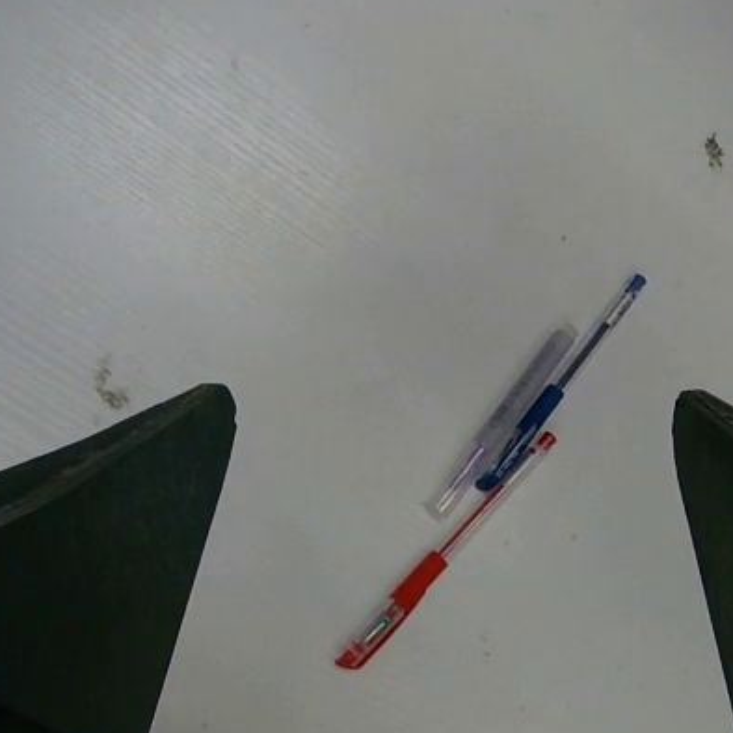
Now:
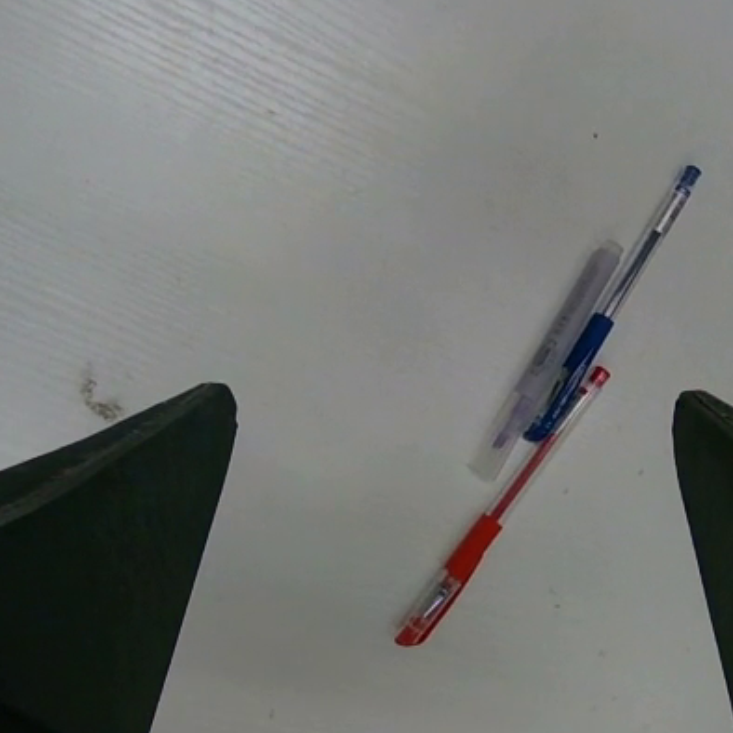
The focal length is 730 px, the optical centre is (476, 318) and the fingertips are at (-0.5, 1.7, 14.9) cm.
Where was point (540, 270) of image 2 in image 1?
[506, 340]
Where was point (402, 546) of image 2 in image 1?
[355, 570]
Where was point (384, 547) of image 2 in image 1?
[338, 569]
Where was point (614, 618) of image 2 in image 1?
[540, 670]
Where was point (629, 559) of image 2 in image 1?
[558, 614]
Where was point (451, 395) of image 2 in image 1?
[417, 436]
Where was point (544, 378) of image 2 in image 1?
[500, 433]
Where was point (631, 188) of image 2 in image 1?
[588, 285]
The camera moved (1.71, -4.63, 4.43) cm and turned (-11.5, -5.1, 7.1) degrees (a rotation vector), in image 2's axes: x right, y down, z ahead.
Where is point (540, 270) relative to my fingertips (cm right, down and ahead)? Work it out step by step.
In image 1: (506, 340)
Lens distortion: small
Without the rotation = (506, 340) rotated by (11.5, 5.1, -7.1) degrees = (566, 184)
Parallax in y = 184 - 270 = -86 px
Pixels from centre = 184 - 318 = -134 px
Depth = (focal length · move down - pixels from centre · move ahead) / parallax = (730 · (-4.63) - (-134) · 4.43) / (-86) = (-3379.9 - (-593.62)) / (-86) = -2786.28 / (-86) = 32.4 cm
Right of the camera = (x - centre x) · depth / focal length = (540 - 476) · 32.4 / 730 = 2.8 cm
Down from the camera = (y - centre y) · depth / focal length = (270 - 318) · 32.4 / 730 = -2.1 cm
From the fingertips = (right, down, depth) - fingertips = (2.8, -2.1, 32.4) - (-0.5, 1.7, 14.9) = (3.3, -3.8, 17.5) cm
Between the fingers? no
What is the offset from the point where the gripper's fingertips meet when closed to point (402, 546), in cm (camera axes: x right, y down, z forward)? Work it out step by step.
In image 1: (355, 570)
Lens distortion: small
Without the rotation = (355, 570) rotated by (11.5, 5.1, -7.1) degrees = (447, 422)
Parallax in y = 422 - 546 = -124 px
Pixels from centre = 422 - 318 = 104 px
Depth = (focal length · move down - pixels from centre · move ahead) / parallax = (730 · (-4.63) - 104 · 4.43) / (-124) = (-3379.9 - 460.72) / (-124) = -3840.62 / (-124) = 31.0 cm
Right of the camera = (x - centre x) · depth / focal length = (402 - 476) · 31.0 / 730 = -3.1 cm
Down from the camera = (y - centre y) · depth / focal length = (546 - 318) · 31.0 / 730 = 9.7 cm
From the fingertips = (right, down, depth) - fingertips = (-3.1, 9.7, 31.0) - (-0.5, 1.7, 14.9) = (-2.6, 8.0, 16.1) cm
Between the fingers? no
